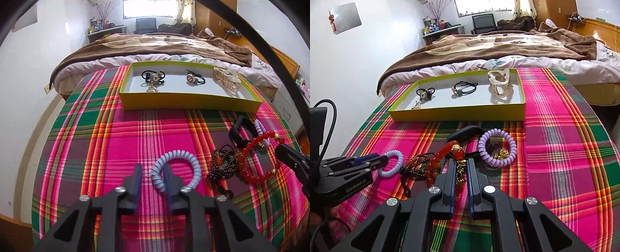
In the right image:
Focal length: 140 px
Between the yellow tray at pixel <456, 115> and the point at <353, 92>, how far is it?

Around 1.426 m.

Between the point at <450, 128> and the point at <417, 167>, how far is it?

Around 0.088 m.

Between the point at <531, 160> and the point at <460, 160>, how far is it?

Around 0.095 m.

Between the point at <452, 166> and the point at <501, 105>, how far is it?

Around 0.126 m.

